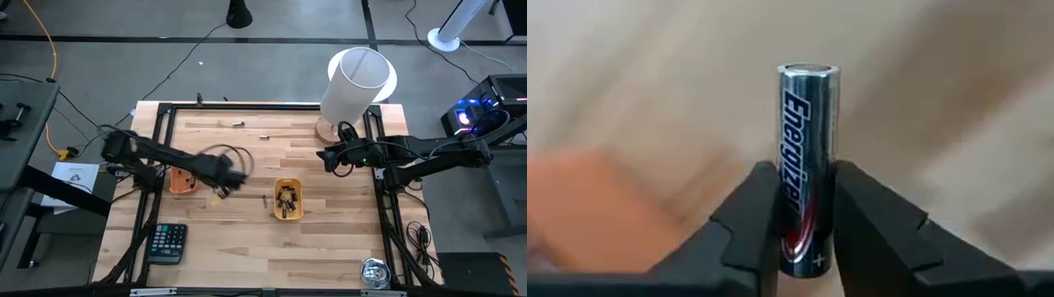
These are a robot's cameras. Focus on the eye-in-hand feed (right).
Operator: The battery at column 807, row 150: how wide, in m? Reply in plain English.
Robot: A gripper closing on the battery at column 807, row 150 needs an opening of about 0.011 m.
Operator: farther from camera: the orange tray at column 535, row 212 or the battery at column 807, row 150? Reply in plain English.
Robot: When the orange tray at column 535, row 212 and the battery at column 807, row 150 are compared by camera distance, the farther is the orange tray.
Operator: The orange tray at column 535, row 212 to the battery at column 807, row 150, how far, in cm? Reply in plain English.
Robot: In the real scene, the orange tray at column 535, row 212 and the battery at column 807, row 150 are separated by 10.9 cm, point to point.
